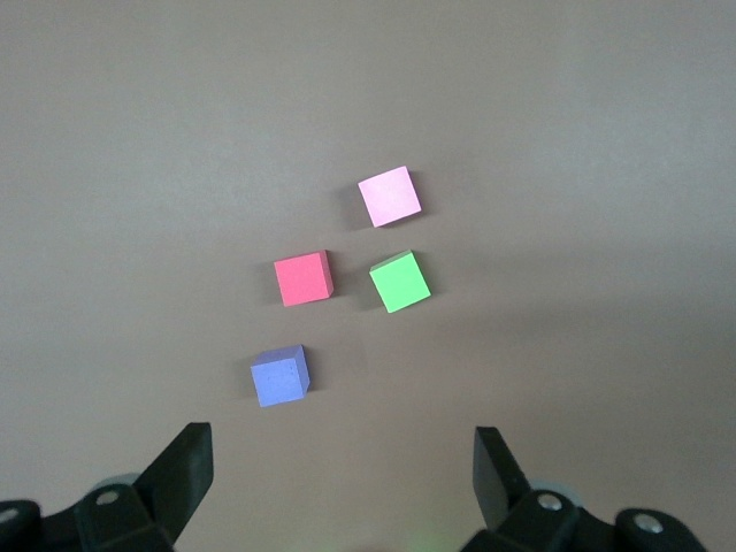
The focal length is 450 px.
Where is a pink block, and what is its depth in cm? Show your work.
Position in the image: (305, 281)
Edge pixels: (278, 283), (329, 273)
Span in pixels = √((329 - 278)² + (283 - 273)²) = 52 px
Real span ≈ 6.7 cm
Depth = focal length · real span / span in pixels = 450 · 6.7 / 52 = 58.0 cm
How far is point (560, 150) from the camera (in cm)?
60.7
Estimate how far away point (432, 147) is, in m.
0.608
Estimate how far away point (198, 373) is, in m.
0.659
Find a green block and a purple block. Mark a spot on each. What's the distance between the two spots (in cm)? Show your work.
Green block: pixel (397, 276), depth ≈ 57.5 cm
Purple block: pixel (280, 373), depth ≈ 59.8 cm
Gap in the image plane ≈ 20.2 cm
Depth gap = 59.8 - 57.5 = 2.3 cm
Distance = √(gap in the image plane² + depth gap²) = √(20.2² + 2.3²) = 20.3 cm
